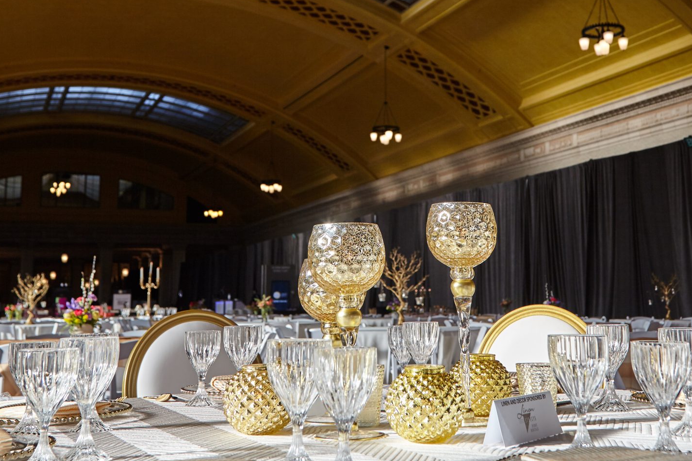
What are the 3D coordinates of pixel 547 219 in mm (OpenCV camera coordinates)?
(3266, -189, 14086)

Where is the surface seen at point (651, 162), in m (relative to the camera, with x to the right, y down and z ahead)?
(4.24, -0.95, 11.96)

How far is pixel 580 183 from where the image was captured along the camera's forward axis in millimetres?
13261

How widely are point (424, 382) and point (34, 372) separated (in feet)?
2.07

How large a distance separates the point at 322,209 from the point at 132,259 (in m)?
12.9

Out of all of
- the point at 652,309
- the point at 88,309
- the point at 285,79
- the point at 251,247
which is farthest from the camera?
the point at 251,247

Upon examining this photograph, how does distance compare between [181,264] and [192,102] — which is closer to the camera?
[192,102]

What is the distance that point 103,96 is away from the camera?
78.1 feet

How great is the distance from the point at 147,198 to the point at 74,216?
256 centimetres

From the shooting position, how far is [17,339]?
26.5ft

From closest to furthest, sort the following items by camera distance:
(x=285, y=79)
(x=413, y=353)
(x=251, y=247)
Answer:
(x=413, y=353) < (x=285, y=79) < (x=251, y=247)

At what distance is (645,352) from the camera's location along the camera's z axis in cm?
142

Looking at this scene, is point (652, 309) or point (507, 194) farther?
point (507, 194)

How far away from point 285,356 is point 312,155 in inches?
812

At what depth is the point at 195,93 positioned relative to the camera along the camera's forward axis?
65.0 ft

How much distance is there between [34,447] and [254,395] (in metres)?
0.40

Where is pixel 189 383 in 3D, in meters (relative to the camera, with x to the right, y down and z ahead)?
(-0.53, 0.51, 3.00)

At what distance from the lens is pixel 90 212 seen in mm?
30502

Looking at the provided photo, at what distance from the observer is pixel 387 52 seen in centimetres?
1495

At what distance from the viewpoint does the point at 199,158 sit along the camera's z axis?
27551 mm

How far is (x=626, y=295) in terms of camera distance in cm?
1219

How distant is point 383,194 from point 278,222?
8088 mm

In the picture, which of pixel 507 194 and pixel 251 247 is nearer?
pixel 507 194
